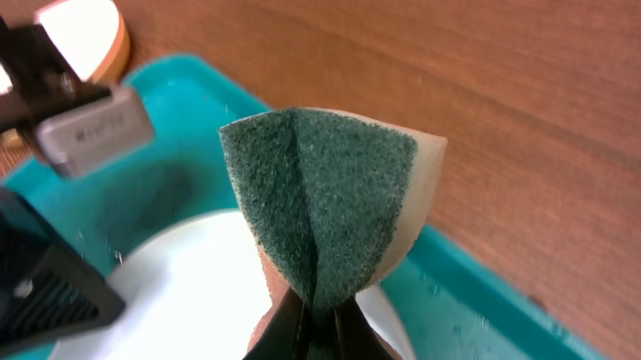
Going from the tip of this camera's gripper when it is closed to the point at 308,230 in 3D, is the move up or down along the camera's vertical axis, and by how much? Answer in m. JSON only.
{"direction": "up", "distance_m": 0.022}

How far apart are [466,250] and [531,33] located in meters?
0.161

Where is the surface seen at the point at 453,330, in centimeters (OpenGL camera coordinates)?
(6.1, -6.9, -14.6)

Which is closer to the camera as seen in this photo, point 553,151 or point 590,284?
point 590,284

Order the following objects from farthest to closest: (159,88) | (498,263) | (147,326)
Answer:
(159,88)
(147,326)
(498,263)

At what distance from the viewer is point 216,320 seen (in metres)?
0.172

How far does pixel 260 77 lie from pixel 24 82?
0.510 feet

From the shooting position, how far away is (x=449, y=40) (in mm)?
232

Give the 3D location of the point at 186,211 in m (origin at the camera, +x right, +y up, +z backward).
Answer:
(-0.087, -0.022, -0.215)

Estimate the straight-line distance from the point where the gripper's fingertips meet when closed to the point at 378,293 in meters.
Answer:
0.068

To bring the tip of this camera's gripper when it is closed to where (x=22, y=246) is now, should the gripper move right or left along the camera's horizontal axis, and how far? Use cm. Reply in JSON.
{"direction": "left", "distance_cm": 9.9}

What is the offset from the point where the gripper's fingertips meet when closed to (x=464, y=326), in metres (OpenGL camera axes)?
(0.066, -0.032, -0.051)

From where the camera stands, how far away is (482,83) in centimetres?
20.8

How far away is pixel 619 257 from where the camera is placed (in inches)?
5.74

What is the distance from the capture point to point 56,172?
0.128m

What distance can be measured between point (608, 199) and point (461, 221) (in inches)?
2.74

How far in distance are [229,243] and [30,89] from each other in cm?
11.4

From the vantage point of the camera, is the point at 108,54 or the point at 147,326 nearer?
the point at 147,326

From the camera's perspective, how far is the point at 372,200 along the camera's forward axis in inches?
2.95

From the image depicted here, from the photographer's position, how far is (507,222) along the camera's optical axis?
0.540 feet

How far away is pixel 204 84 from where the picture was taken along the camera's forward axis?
26.7 cm

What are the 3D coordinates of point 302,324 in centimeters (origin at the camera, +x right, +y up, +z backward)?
(-0.3, -3.2, -7.2)

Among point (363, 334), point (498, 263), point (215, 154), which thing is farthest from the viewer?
point (215, 154)

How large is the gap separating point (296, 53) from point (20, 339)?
24.1 cm

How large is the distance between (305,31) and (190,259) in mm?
205

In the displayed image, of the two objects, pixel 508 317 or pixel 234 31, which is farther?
pixel 234 31

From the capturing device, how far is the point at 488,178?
178mm
